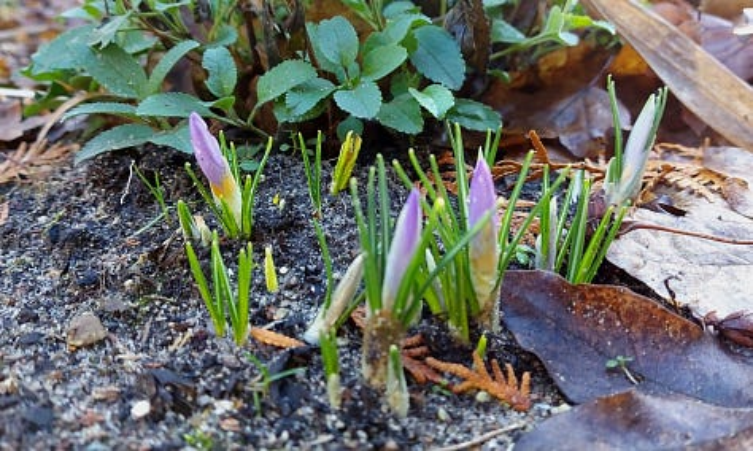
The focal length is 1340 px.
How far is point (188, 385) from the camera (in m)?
0.502
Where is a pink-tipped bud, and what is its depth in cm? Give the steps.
Position in the image: (402, 248)
Opposite edges: (385, 308), (417, 189)
Size in pixels = sqrt((417 - 385)**2 + (308 - 189)**2) = 123 px
Actual size ~ 4.3 cm
Distance = focal length * actual size / size in pixels = 1340 * 4.3 / 123 = 46.8 cm
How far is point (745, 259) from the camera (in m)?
0.588
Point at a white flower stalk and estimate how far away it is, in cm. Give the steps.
Position in the image: (483, 245)
Opposite edges: (480, 153), (490, 329)
Size in pixels = sqrt((490 - 480)**2 + (329 - 153)**2) = 176 px
Actual size ~ 6.6 cm
Distance = focal length * actual size / size in pixels = 1340 * 6.6 / 176 = 50.2 cm
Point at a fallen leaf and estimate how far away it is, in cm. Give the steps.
Position in the image: (559, 100)
Opposite edges: (485, 94), (626, 110)
Size in pixels = sqrt((626 - 485)**2 + (110 - 94)**2) = 142 px
Actual size ~ 7.8 cm
Distance = focal length * actual size / size in pixels = 1340 * 7.8 / 142 = 73.6 cm
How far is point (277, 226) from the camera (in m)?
0.595
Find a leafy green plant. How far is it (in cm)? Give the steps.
Position in the image: (374, 62)
Opposite edges: (259, 78), (463, 75)
Size in pixels = sqrt((463 - 259)**2 + (78 - 75)**2) = 204 px
Actual size ~ 9.3 cm
Distance = focal length * actual size / size in pixels = 1340 * 9.3 / 204 = 61.1 cm
